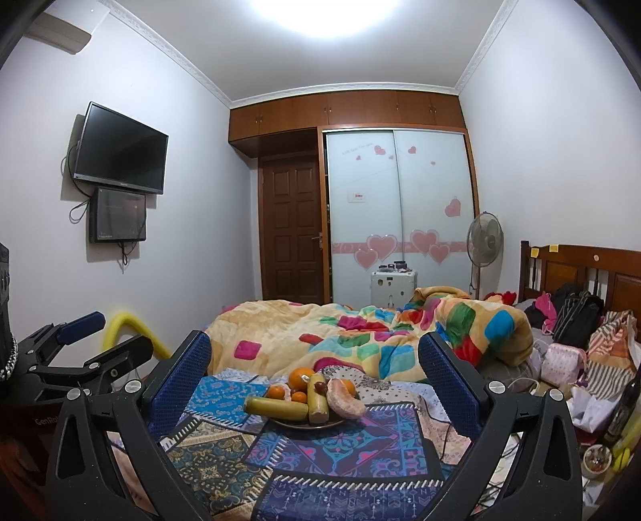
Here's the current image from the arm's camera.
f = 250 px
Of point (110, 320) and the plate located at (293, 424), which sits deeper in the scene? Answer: point (110, 320)
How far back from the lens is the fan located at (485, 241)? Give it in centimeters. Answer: 153.4 cm
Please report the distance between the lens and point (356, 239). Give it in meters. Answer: 2.267 m
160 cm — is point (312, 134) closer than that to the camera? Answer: nope
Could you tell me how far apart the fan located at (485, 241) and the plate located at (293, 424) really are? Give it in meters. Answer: 1.827 m
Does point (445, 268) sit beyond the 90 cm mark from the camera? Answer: yep
